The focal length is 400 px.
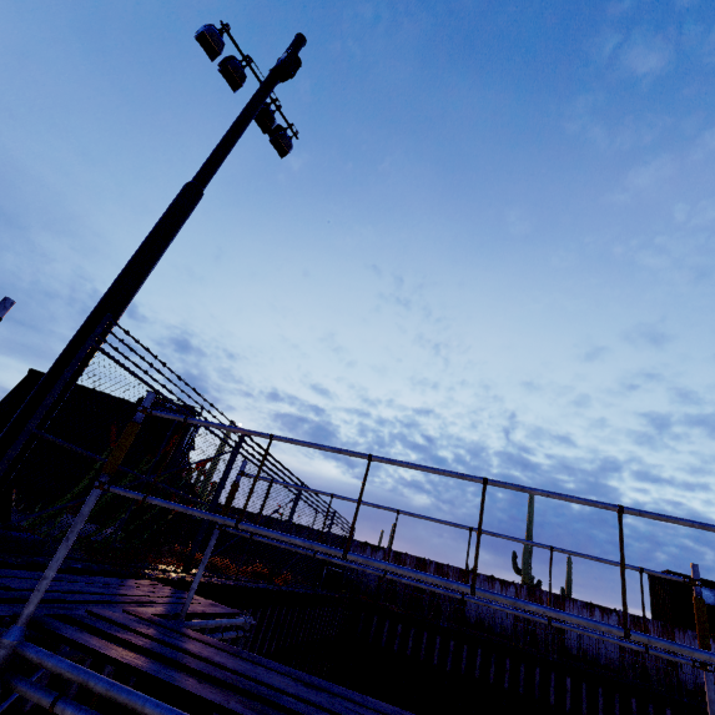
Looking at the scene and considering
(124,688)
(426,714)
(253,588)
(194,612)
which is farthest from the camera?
(426,714)

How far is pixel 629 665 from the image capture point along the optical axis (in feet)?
50.3

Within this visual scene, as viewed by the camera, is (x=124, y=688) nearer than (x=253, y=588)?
Yes

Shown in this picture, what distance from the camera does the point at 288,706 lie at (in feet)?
6.92

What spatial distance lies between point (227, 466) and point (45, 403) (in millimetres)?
3947

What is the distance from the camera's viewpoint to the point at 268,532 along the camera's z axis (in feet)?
6.90

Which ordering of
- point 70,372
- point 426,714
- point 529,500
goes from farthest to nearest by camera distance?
point 529,500 > point 426,714 > point 70,372

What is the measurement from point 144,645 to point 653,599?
28.7 metres

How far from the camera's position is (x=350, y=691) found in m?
2.79

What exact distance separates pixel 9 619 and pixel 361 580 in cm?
1906

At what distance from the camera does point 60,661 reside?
1.98 meters

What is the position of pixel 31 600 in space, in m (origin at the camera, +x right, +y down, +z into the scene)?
(-1.72, 1.29, 2.15)

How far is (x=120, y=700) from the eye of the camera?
184cm

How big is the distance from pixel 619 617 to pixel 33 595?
2105cm

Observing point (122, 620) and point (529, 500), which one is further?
point (529, 500)

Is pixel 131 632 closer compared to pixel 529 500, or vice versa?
pixel 131 632

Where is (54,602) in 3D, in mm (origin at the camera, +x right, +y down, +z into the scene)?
(-2152, 1749, 2893)

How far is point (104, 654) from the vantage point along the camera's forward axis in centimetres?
208

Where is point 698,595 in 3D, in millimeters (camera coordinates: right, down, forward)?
(2417, 1694, 2758)

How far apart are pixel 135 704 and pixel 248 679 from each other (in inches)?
29.3

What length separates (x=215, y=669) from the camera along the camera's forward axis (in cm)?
236

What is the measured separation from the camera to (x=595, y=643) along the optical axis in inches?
625

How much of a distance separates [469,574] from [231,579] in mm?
13306
